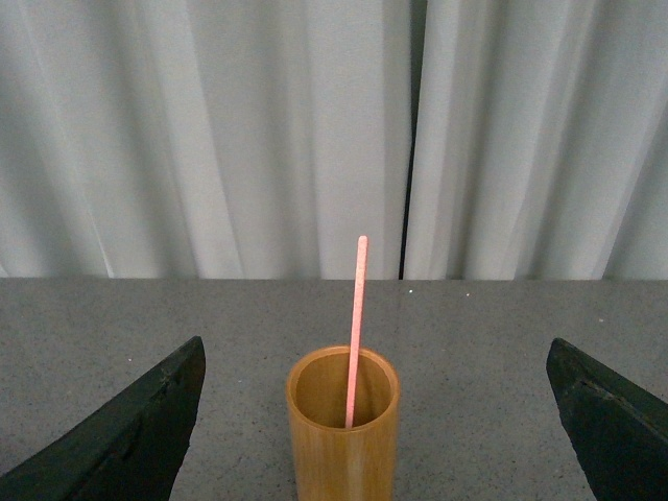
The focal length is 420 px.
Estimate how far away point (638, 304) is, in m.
0.588
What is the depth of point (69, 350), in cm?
51.9
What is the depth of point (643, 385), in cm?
45.5
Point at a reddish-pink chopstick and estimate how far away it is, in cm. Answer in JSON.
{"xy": [362, 244], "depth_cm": 31.0}
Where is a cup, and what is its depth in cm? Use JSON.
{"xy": [341, 464], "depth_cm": 27.1}
